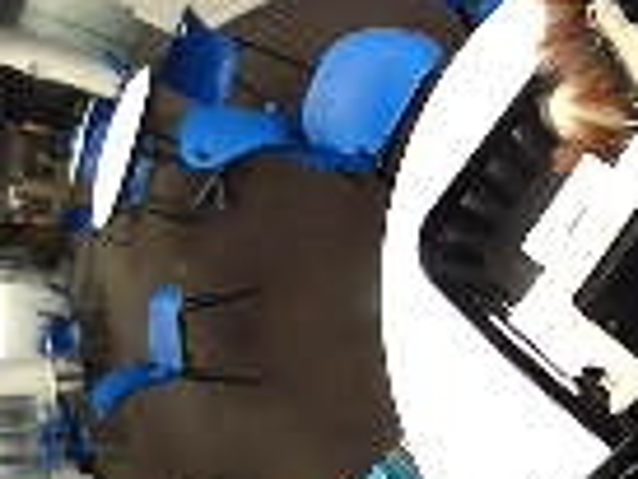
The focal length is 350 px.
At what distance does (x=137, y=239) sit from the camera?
13.813ft

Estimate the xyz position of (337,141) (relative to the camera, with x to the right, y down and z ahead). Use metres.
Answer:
(0.049, -0.308, 1.121)

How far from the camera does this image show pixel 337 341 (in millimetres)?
1741

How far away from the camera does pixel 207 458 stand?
8.112ft

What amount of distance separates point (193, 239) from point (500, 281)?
2985 mm

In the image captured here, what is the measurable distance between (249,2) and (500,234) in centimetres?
422.0

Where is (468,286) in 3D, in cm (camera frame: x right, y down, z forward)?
(14.2, 4.5, 32.0)

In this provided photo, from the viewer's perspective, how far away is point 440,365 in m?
0.42

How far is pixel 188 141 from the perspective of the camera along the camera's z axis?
98.2 centimetres

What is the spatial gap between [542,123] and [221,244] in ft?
8.52

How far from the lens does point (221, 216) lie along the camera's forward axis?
9.170ft

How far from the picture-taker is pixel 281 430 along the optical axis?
191.9cm

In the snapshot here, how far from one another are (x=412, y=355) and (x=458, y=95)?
1.231ft

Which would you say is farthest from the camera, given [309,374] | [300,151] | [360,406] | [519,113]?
[309,374]

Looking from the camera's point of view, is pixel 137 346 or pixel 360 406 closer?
pixel 360 406

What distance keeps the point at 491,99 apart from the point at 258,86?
2.80m

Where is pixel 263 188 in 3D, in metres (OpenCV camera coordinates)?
(-0.382, -0.343, 2.460)

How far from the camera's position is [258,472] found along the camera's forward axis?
202.4 cm

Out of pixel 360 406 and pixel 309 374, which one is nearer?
pixel 360 406

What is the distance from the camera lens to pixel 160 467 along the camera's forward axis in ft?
10.21

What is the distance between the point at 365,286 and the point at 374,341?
272 millimetres

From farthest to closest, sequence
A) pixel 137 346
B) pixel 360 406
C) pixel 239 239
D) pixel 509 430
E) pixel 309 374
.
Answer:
pixel 137 346 → pixel 239 239 → pixel 309 374 → pixel 360 406 → pixel 509 430

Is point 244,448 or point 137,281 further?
point 137,281
